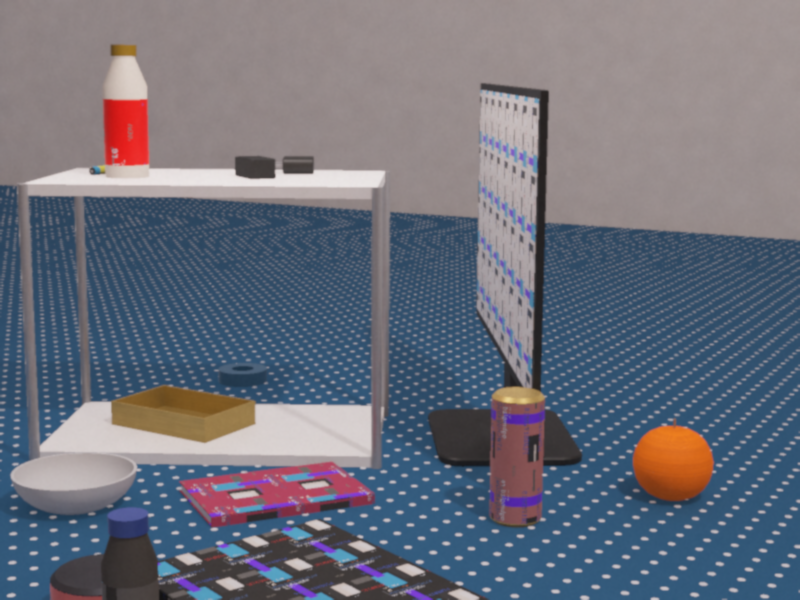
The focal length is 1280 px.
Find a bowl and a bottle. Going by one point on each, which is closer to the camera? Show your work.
Bowl: pixel (74, 477), depth ~ 138.3 cm
Bottle: pixel (129, 558), depth ~ 94.5 cm
Depths: 94.5 < 138.3
Closer to the camera: bottle
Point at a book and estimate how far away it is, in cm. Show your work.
Position in the image: (275, 493)
Opposite edges: (191, 504), (359, 483)
Span in the image = sqrt((359 - 191)**2 + (504 - 483)**2) = 169 px
True span ~ 18.2 cm
Distance from the camera = focal length * true span / span in the image = 1280 * 18.2 / 169 = 137.8 cm
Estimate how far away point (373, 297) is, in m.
1.43
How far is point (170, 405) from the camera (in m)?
1.67
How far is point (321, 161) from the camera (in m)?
4.17
